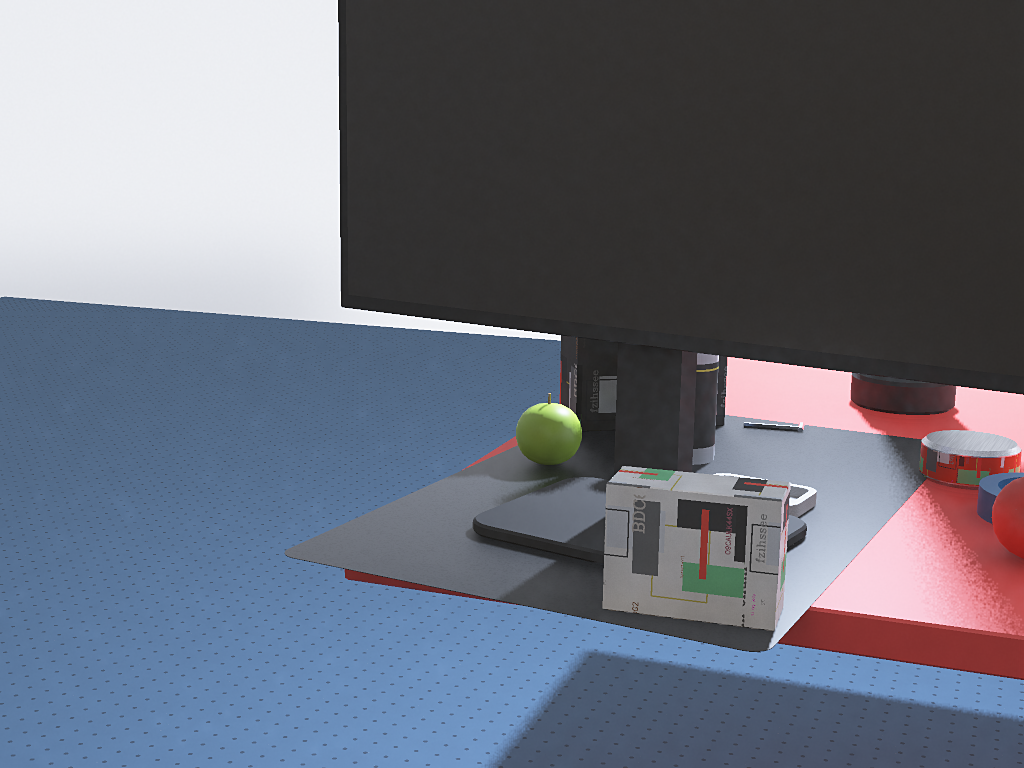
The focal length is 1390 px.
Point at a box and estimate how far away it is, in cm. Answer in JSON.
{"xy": [696, 546], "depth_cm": 88.1}
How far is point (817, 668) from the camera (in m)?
2.56
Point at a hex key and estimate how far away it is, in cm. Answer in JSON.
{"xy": [775, 427], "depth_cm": 140.9}
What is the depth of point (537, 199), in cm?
107.1
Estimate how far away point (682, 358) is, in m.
1.03
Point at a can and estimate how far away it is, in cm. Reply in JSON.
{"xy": [967, 457], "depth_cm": 119.7}
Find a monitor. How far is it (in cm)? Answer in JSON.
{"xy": [690, 195], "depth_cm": 99.7}
